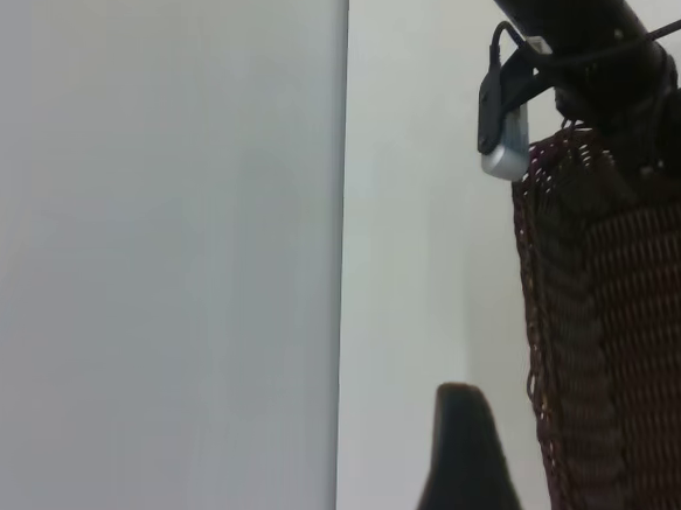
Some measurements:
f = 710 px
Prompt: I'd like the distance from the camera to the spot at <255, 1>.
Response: 737 mm

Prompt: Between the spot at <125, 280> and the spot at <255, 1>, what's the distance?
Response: 330 mm

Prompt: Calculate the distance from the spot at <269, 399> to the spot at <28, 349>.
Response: 245 mm

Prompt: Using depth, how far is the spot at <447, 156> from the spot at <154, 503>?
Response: 406 mm

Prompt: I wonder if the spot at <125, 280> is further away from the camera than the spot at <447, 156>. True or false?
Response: false

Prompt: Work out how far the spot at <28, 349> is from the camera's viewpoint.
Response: 522 mm

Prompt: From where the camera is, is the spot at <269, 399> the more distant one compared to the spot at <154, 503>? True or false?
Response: true

